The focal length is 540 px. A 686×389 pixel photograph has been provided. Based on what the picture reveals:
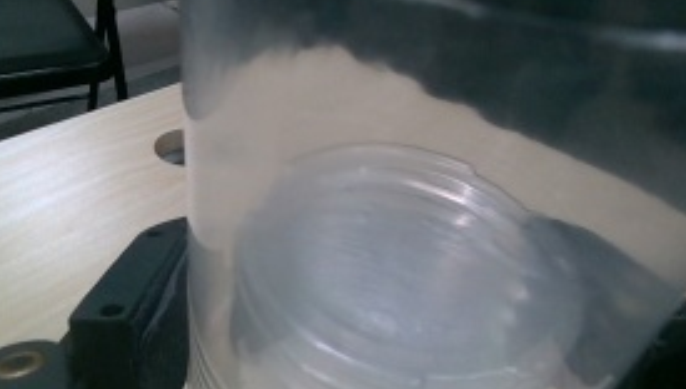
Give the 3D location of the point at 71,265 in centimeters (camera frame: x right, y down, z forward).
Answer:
(-15.3, 4.0, 29.3)

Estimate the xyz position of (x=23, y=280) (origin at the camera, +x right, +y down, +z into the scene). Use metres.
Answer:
(-0.173, 0.046, 0.279)

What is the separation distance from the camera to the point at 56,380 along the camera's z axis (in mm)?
59

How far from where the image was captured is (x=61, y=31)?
3.351ft

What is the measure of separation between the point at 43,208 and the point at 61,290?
7.2 centimetres

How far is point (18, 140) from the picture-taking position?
1.223 feet

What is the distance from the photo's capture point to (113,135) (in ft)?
1.300

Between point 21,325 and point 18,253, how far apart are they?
53 mm

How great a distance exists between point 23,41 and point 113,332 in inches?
42.97

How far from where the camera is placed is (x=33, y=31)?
0.998 m

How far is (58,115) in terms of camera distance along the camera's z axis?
55.08 inches

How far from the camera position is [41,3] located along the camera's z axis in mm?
1095

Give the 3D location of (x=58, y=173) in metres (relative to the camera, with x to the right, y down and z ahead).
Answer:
(-0.191, -0.014, 0.352)

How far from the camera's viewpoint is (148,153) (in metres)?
0.387

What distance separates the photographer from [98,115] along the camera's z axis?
1.361 feet
